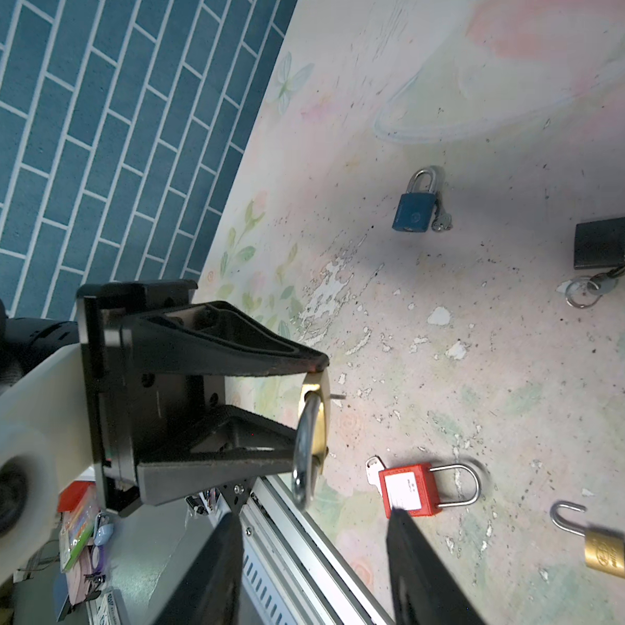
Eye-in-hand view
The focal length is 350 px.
### Hand placement for shoving the red padlock @ <406, 485> toward the gripper: left or right side of it, from the camera's view?
Right

### To shrink the gap between the brass padlock @ <608, 554> and the red padlock @ <406, 485>, which way in the picture should the brass padlock @ <608, 554> be slid, left or right?
Left

### If the camera pans steadily, which direction, left or right, makes the brass padlock @ <608, 554> drop out of view soonest?
Left

